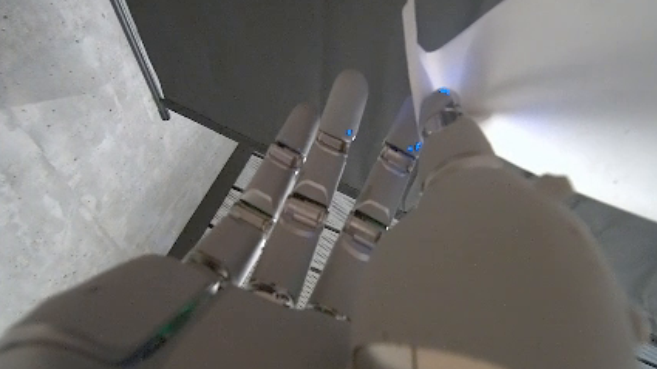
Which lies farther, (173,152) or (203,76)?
(173,152)

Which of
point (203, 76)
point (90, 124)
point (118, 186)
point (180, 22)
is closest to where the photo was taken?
point (180, 22)

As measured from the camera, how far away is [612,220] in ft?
1.692

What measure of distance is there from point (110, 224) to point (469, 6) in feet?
3.277

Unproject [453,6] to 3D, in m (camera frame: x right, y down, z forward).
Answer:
(0.151, -0.193, 0.429)

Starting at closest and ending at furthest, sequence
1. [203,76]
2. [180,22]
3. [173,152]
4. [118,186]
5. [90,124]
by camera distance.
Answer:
[180,22] < [203,76] < [90,124] < [118,186] < [173,152]

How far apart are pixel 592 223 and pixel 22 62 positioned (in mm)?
994

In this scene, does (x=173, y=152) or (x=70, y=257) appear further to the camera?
(x=173, y=152)

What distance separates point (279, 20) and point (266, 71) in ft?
0.330

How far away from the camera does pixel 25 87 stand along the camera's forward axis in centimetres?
66.9

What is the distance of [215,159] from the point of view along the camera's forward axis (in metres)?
1.487

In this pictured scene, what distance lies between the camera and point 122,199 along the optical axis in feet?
3.294

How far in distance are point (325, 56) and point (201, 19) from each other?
0.749 feet

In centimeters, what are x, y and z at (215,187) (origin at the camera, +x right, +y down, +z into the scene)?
(-48.3, 2.2, 153.1)

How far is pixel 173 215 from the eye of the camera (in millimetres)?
1298

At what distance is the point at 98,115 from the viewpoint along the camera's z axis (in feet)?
2.750

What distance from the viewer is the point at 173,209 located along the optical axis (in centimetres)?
128.3

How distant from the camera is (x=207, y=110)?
31.73 inches

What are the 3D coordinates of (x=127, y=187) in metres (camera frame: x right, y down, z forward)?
(-0.561, 0.015, 1.011)

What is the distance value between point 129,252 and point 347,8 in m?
0.992

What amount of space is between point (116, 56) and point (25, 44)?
0.638 feet

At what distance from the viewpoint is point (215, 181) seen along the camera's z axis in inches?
60.81
